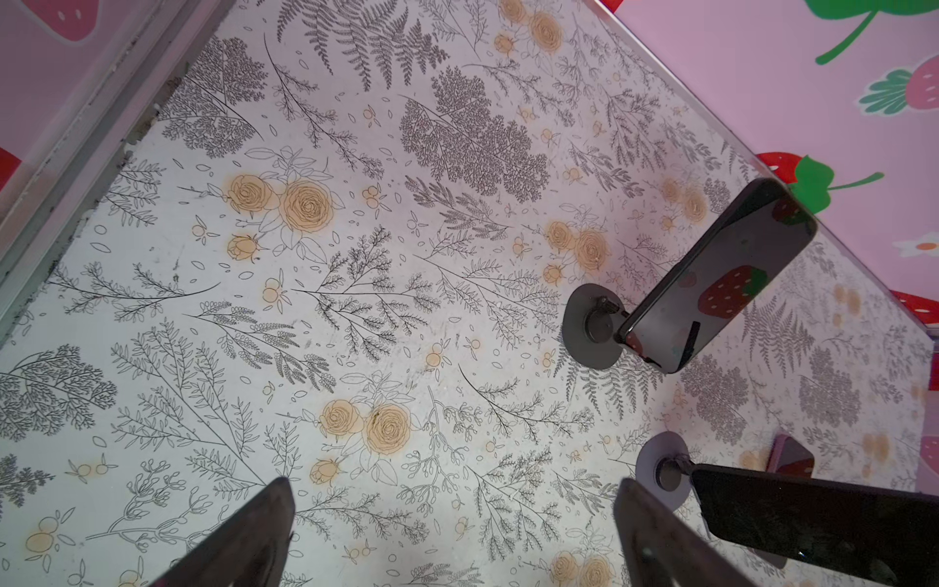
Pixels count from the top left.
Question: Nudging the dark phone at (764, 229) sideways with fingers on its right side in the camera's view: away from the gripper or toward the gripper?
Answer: toward the gripper

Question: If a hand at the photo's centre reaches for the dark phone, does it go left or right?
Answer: right

